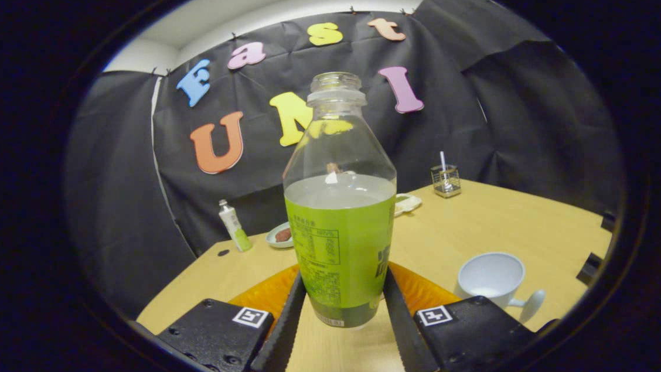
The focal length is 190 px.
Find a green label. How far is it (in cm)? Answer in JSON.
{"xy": [341, 236], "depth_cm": 8.7}
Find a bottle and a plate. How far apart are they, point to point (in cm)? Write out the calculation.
Bottle: at (338, 174), depth ~ 8.9 cm
Plate: at (282, 245), depth ~ 50.8 cm
Gap in the image plane ~ 26.7 cm
Depth gap = 50.8 - 8.9 = 41.9 cm
Straight-line distance = sqrt(gap in the image plane**2 + depth gap**2) = sqrt(26.7**2 + 41.9**2) = 49.7 cm
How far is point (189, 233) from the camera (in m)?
0.71
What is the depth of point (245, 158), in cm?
74.1
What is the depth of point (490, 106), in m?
0.64
